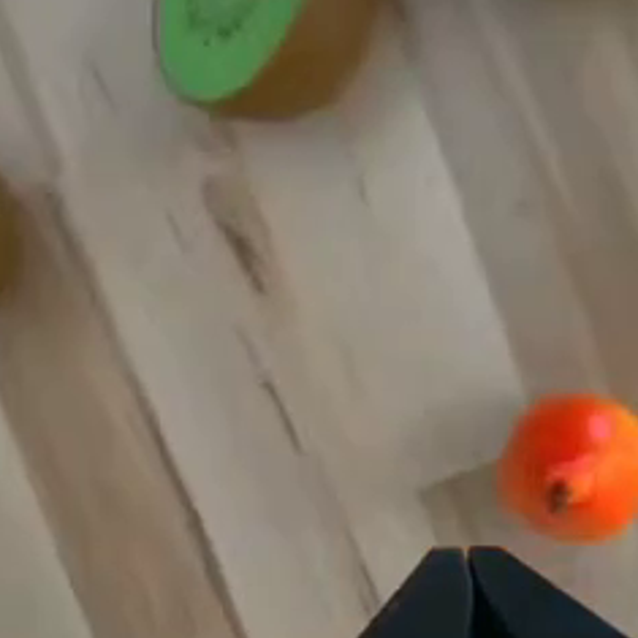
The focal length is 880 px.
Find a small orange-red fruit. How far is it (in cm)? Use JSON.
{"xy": [574, 468], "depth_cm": 17.3}
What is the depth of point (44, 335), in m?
0.223
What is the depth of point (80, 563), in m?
0.231
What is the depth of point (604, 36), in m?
0.183
